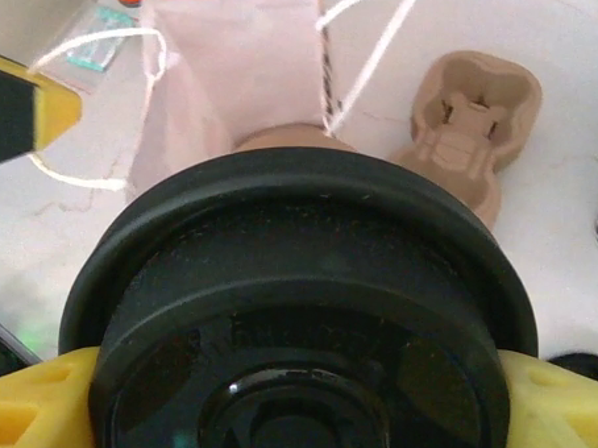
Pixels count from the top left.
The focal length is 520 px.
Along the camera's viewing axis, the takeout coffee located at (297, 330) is 7 centimeters out.
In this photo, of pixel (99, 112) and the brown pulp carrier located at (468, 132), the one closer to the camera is the brown pulp carrier located at (468, 132).
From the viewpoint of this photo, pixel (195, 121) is 43 centimeters away.
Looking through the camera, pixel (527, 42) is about 57 centimeters away.
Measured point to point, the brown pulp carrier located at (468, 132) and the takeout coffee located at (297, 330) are 48 centimeters apart.
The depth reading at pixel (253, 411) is 7 centimeters.
